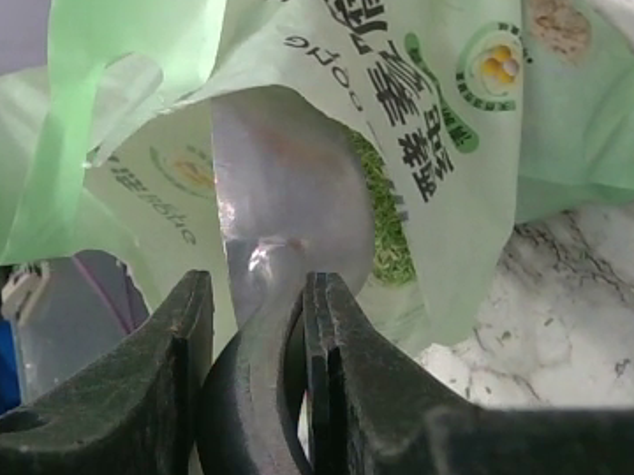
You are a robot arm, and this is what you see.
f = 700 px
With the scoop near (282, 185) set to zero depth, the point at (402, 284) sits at 6.5 cm.
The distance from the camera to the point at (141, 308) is 77.0 cm.
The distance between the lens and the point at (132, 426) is 7.2 cm.
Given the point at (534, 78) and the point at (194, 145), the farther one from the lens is the point at (534, 78).
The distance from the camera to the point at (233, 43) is 21.6 cm.
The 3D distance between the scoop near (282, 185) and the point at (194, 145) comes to 6.3 cm.
